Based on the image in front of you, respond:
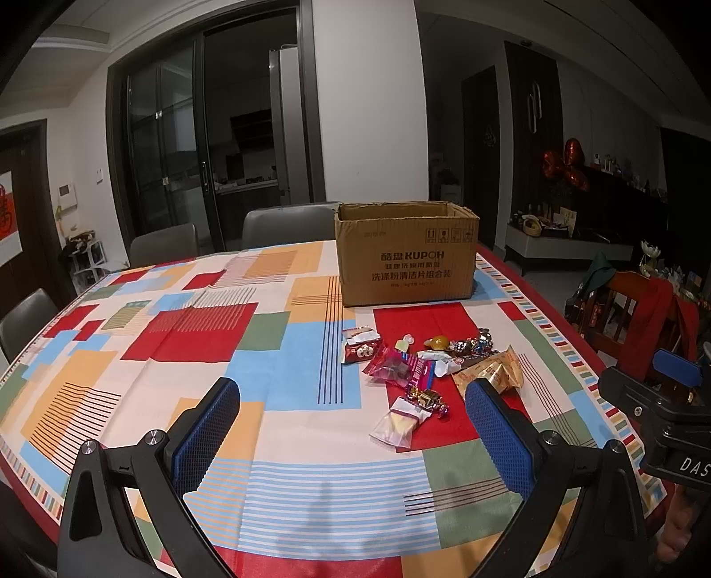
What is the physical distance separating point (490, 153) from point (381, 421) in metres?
3.18

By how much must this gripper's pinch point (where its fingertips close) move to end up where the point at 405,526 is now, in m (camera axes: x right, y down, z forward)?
(0.044, 0.151, 0.037)

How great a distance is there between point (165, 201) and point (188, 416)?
6.735 feet

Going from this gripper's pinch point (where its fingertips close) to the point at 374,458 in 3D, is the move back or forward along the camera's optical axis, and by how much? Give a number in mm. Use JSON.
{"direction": "forward", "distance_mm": 102}

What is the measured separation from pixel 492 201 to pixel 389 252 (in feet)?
9.40

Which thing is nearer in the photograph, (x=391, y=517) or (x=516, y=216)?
(x=391, y=517)

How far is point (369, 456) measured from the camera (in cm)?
23.4

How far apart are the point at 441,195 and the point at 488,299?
340.5 cm

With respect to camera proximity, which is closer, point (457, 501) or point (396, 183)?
point (457, 501)

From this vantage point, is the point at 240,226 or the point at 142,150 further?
the point at 240,226

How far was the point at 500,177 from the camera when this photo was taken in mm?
2335

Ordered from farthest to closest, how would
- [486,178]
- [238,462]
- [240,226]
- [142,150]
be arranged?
1. [240,226]
2. [486,178]
3. [142,150]
4. [238,462]

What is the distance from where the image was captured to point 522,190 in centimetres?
212.1

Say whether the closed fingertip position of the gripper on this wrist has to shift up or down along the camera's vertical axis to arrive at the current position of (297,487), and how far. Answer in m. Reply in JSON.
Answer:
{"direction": "down", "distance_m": 0.136}

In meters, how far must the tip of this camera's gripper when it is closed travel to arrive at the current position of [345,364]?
0.23

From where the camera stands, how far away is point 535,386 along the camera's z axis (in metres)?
0.28

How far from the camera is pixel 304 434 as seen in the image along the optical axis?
261 mm

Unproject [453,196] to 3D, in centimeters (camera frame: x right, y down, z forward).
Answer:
(138.2, -145.8, 337.6)

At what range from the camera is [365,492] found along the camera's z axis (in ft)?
0.66

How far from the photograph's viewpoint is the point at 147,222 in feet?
5.14

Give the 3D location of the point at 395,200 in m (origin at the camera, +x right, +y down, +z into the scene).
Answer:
(0.249, -0.594, 1.500)

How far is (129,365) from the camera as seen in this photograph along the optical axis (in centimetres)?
35.1

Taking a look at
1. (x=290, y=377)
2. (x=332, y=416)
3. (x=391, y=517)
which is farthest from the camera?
(x=290, y=377)

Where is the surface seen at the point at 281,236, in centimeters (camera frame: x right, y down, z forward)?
(-23.7, -22.0, 87.6)

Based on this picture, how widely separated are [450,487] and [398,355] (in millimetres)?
167

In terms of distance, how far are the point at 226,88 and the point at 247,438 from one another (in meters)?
4.15

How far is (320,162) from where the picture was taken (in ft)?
4.53
